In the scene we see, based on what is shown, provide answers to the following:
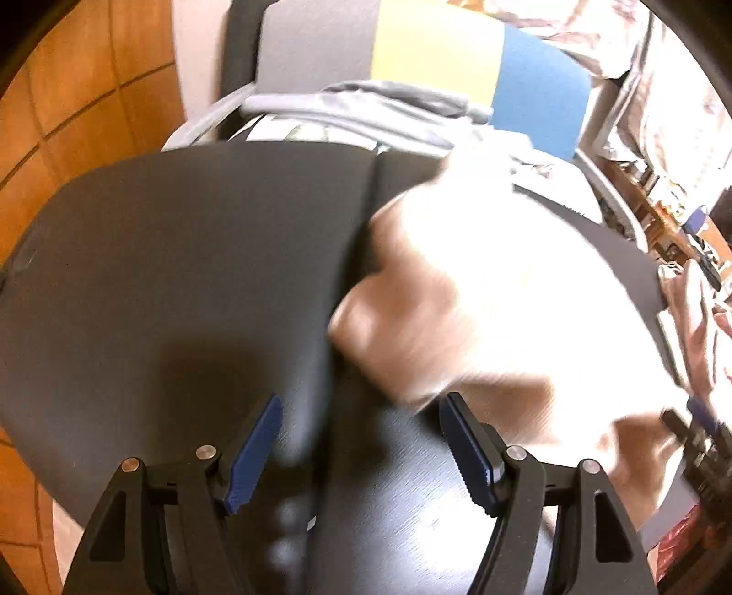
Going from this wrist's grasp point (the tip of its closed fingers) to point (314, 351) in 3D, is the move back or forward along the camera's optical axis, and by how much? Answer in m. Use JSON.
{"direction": "forward", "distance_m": 0.054}

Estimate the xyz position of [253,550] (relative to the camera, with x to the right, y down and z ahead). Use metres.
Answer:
(-0.063, 0.136, 0.115)

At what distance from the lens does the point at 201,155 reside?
30.7cm

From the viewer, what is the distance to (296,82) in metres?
0.621

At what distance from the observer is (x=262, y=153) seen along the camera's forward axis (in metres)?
0.308

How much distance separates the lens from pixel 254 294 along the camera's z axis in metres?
0.202

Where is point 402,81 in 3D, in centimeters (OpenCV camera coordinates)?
(11.6, -65.3, 56.1)

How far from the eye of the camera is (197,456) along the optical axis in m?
0.069

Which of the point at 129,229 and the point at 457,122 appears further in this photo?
the point at 457,122

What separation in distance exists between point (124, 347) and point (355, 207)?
24.7cm

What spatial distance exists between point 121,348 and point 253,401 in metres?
0.128

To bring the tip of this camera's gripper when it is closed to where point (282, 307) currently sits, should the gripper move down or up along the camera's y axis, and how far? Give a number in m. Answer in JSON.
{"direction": "up", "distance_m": 0.043}

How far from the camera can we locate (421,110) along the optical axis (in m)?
0.576

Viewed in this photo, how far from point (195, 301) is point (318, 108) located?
62.9cm

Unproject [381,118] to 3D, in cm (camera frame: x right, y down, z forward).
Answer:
(5.2, -48.1, 54.9)

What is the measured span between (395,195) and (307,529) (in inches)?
11.99

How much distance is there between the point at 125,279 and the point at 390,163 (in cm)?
32.9

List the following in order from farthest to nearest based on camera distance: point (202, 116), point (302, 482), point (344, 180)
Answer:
point (202, 116)
point (344, 180)
point (302, 482)

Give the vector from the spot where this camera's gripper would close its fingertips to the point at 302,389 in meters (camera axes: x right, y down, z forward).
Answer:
(-0.036, 0.009, 0.040)

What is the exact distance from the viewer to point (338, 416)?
0.539ft

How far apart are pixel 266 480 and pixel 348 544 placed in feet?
0.202

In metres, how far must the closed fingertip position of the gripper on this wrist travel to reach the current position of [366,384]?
0.045

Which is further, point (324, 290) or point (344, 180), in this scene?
point (344, 180)

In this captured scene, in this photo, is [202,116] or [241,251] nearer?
[241,251]

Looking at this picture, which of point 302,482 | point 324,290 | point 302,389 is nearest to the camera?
point 302,482

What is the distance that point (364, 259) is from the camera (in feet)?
0.749

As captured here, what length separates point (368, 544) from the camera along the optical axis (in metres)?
0.124
